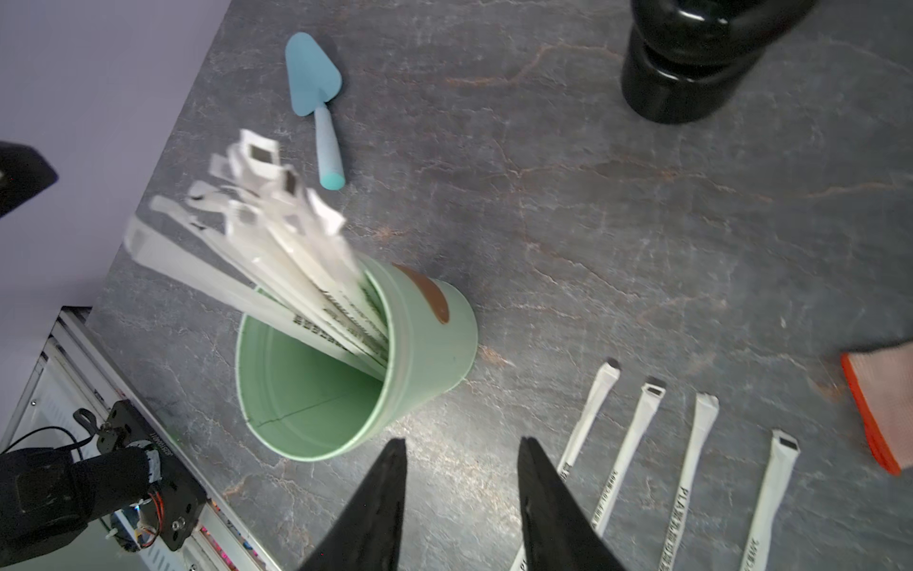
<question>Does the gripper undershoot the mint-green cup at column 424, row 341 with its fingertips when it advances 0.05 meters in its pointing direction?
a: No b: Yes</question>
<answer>b</answer>
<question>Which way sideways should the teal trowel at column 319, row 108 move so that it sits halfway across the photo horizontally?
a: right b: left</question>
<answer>a</answer>
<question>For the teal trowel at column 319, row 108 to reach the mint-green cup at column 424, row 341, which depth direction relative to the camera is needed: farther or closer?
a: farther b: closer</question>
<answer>b</answer>
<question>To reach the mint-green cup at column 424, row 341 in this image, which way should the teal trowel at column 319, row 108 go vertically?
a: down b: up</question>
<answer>a</answer>
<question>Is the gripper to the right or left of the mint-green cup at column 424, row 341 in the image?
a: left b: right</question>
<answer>b</answer>
